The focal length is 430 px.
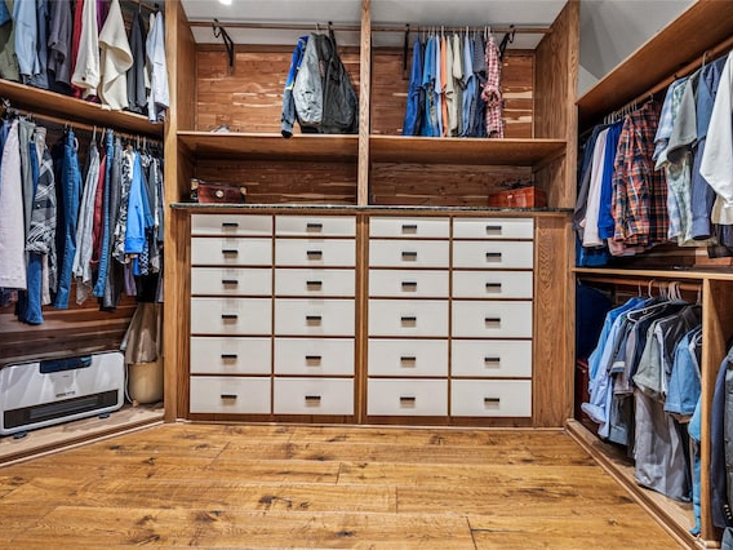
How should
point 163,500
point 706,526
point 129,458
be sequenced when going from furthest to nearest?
point 129,458, point 163,500, point 706,526

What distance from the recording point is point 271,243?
2.53 m

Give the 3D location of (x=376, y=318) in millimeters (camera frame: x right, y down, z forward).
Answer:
(59, 256, 2525)

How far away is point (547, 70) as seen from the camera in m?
2.84

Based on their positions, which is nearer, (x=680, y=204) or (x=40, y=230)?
(x=680, y=204)

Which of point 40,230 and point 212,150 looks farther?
point 212,150

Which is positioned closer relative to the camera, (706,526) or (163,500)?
(706,526)

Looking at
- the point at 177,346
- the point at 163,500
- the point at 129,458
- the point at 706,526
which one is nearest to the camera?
the point at 706,526

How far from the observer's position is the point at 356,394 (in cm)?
253

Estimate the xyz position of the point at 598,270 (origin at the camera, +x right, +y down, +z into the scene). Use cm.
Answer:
(123, -2, 225)

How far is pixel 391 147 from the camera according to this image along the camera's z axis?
273 centimetres

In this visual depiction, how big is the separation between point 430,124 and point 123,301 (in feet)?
7.66

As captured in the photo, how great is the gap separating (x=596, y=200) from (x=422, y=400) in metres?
1.46

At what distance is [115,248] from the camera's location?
94.3 inches

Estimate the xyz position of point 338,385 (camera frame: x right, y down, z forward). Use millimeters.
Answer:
(-162, 652, 2528)

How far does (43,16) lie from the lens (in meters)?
2.19

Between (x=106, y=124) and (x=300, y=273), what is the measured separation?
1.49 metres

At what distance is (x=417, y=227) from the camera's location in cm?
252

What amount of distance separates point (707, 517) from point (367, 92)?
2.50m

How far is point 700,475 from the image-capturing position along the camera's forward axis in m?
1.48

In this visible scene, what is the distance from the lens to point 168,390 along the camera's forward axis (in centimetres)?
256

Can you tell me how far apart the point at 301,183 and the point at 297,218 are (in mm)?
691

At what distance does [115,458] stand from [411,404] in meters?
1.55
